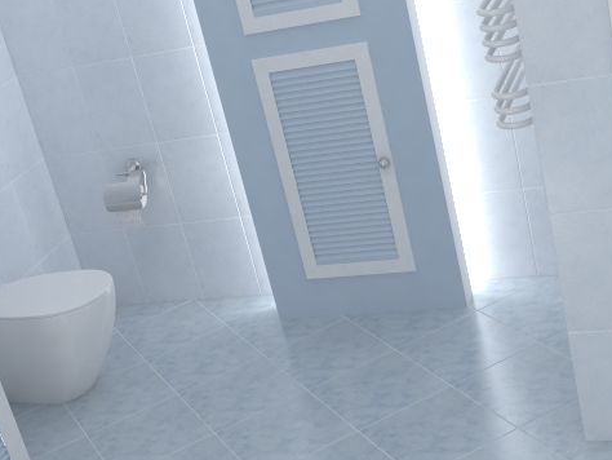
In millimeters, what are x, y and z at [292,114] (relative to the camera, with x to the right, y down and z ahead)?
(-46, -385, 3824)

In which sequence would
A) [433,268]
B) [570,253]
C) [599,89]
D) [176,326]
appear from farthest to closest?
[176,326]
[433,268]
[570,253]
[599,89]

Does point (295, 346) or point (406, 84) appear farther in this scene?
point (295, 346)

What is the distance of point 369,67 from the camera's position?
3665mm

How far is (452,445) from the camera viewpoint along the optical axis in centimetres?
321

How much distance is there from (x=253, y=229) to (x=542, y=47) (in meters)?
1.84

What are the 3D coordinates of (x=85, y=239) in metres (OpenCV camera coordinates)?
(-0.88, 0.04, 4.56)

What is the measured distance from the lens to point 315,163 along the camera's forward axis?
12.7ft

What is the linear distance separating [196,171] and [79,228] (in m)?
0.61

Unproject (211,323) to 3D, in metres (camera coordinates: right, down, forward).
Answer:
(-0.36, 0.35, 4.29)

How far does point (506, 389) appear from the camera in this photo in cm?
341

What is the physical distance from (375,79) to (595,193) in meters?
1.09

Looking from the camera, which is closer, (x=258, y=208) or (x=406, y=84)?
(x=406, y=84)

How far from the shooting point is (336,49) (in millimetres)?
3673

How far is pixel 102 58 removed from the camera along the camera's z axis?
13.7 feet

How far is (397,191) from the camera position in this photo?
3.82 metres

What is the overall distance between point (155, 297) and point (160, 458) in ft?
3.87

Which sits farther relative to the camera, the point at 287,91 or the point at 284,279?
the point at 284,279

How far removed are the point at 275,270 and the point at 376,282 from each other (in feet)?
1.21

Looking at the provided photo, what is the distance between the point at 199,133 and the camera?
13.8 feet

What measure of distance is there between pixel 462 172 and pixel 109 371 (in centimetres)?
145

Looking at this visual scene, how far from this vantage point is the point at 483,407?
335 cm

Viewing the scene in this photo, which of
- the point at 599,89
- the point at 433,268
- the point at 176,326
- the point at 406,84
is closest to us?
the point at 599,89
